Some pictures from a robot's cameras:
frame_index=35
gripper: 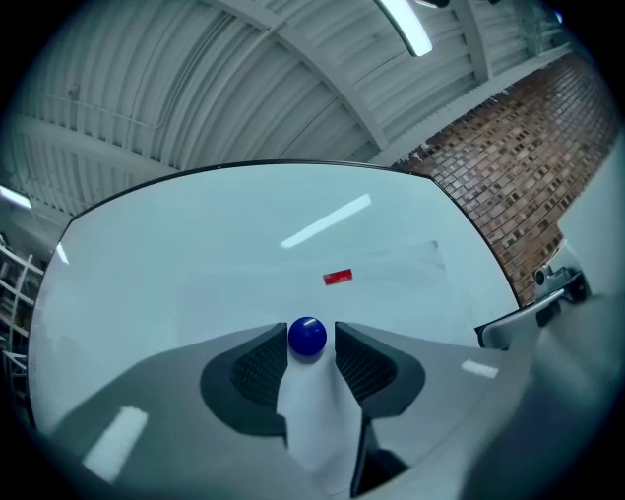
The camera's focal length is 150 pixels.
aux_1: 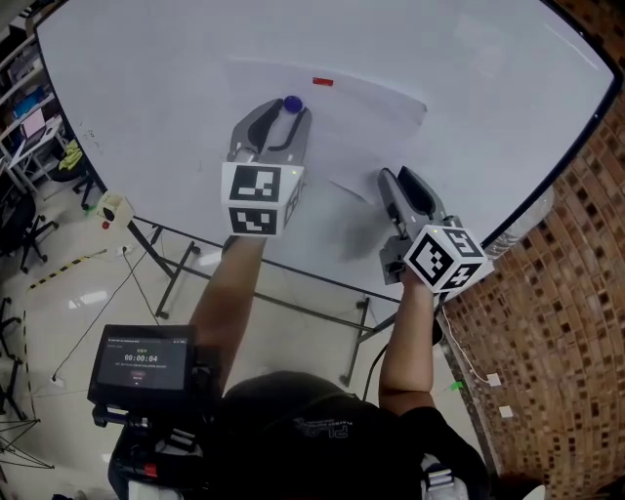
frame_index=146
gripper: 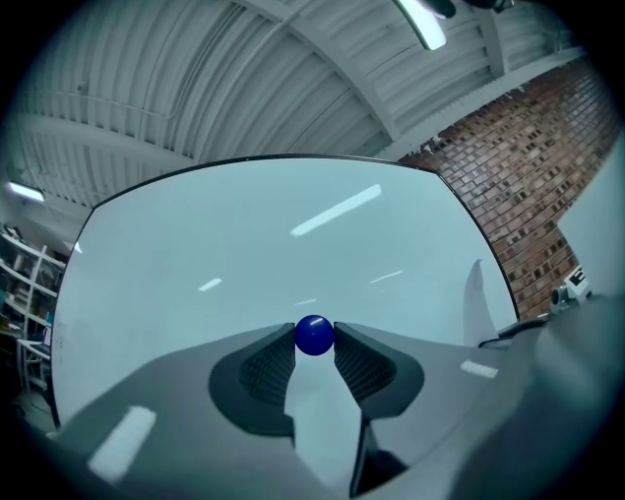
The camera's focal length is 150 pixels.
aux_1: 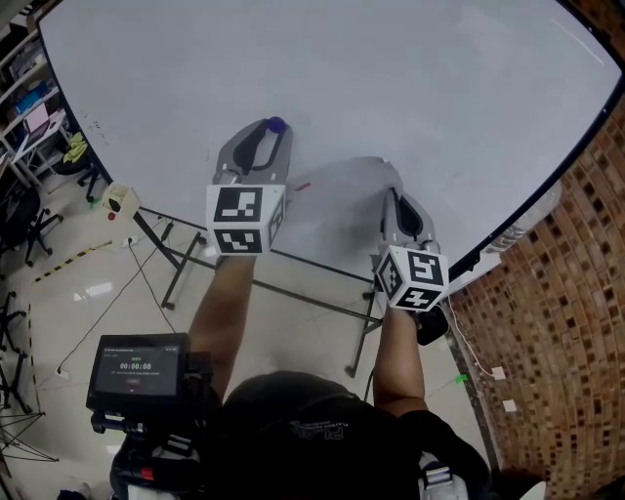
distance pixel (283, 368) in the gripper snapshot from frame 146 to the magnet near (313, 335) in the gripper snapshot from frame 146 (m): 0.029
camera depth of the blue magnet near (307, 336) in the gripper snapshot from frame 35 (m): 0.105
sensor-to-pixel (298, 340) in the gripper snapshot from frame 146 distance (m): 0.093
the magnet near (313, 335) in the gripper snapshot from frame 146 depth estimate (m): 0.092
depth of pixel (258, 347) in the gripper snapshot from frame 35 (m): 0.064
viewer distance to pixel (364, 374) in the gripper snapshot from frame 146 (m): 0.059
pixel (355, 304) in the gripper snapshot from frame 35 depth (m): 0.136
